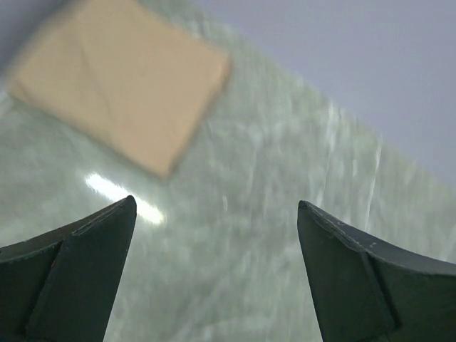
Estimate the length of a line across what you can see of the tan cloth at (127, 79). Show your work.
Physical span ~ 27.0 cm
Endpoints: (41, 29), (198, 121)
Span in pixels = sqrt((198 - 41)**2 + (121 - 29)**2) = 182 px
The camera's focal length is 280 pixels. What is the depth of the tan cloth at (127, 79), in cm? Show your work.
Distance = focal length * physical span / span in pixels = 280 * 27.0 / 182 = 41.5 cm
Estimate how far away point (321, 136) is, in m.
0.495
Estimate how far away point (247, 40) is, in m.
0.496
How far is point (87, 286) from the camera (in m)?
0.099
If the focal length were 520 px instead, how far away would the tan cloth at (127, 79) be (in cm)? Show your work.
Distance = focal length * physical span / span in pixels = 520 * 27.0 / 182 = 77.1 cm
